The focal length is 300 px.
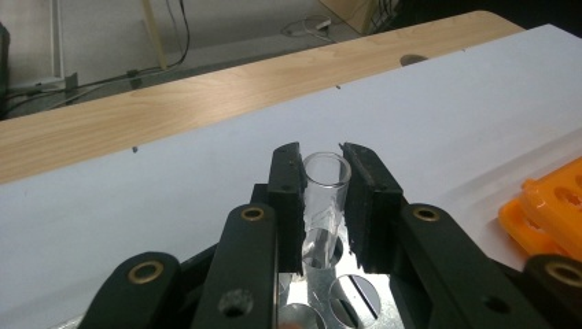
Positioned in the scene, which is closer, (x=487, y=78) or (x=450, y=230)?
(x=450, y=230)

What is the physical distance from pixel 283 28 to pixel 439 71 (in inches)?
63.14

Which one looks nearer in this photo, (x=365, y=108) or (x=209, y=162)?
(x=209, y=162)

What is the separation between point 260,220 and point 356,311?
1.95 inches

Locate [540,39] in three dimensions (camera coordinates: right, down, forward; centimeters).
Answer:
(34.9, -17.6, 41.4)

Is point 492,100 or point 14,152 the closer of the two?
point 14,152

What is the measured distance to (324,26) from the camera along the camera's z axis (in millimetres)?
1805

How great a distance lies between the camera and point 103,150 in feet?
0.851

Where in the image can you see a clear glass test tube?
(323, 206)

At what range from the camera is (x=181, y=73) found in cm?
141.6

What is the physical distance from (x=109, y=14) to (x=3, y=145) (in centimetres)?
194.3

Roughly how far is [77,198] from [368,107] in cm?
25.3

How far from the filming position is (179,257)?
185mm

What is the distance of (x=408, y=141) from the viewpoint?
0.266m

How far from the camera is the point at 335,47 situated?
1.314 feet

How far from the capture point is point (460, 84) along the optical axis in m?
0.331

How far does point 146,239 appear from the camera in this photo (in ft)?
0.626

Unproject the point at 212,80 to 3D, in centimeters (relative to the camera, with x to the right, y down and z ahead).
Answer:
(-8.8, -9.5, 33.4)
